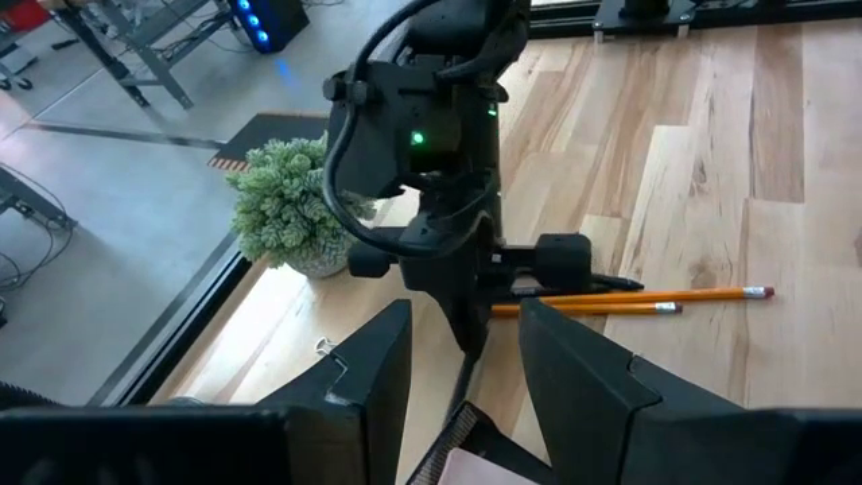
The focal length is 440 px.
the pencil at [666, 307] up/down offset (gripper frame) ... down by 4.3 in
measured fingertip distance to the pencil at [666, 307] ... 11.6 in
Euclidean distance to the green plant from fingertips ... 13.0 in
